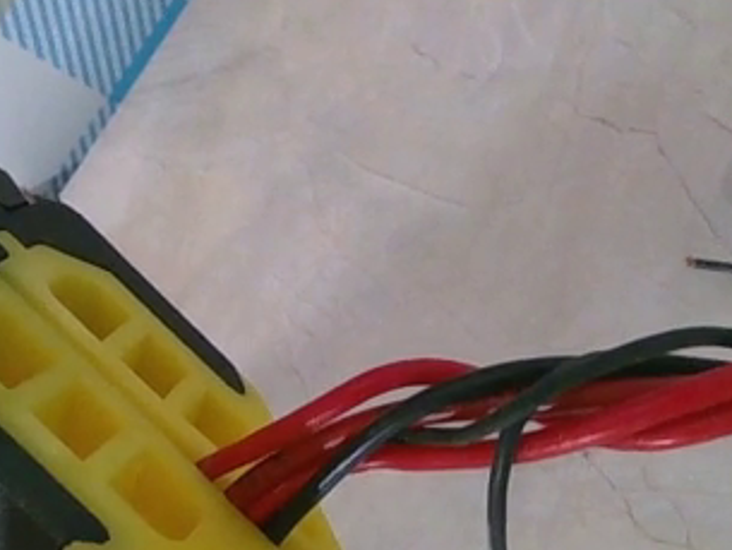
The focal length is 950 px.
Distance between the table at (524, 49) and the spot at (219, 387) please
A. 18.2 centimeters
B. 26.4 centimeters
B.
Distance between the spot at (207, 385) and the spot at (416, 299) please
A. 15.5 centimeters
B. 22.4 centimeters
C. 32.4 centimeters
B.
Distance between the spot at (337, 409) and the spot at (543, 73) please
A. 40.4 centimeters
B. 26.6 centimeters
B.
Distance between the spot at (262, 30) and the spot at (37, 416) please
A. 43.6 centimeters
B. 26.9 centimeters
A.
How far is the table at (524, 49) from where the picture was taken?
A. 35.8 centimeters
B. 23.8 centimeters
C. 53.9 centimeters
A.
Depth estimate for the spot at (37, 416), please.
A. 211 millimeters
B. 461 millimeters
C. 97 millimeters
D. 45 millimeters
C.
